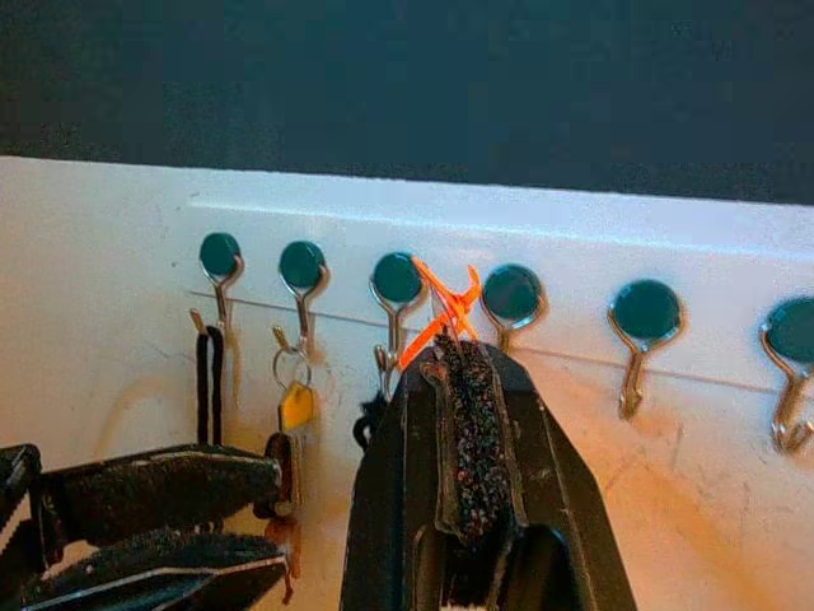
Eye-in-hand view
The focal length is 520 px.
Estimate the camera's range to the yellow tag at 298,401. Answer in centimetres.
19.1

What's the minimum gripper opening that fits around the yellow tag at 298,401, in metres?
0.012

